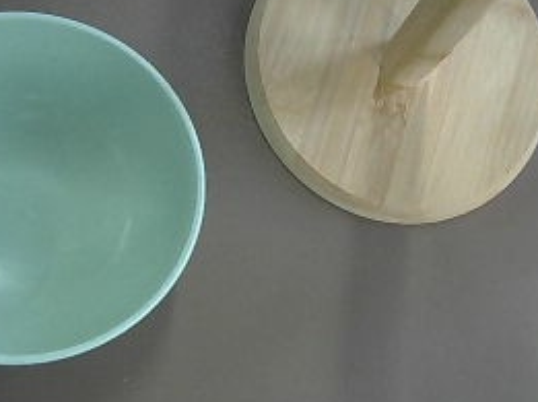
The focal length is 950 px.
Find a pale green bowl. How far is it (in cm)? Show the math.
Pixel: (15, 170)
Edge pixels: (14, 13), (14, 363)
Size in pixels = 363 - 13 = 350 px
True size ~ 13.2 cm
Distance = focal length * true size / size in pixels = 950 * 13.2 / 350 = 35.8 cm
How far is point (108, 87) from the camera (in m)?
0.382
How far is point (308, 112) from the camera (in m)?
0.433
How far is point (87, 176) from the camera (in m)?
0.400
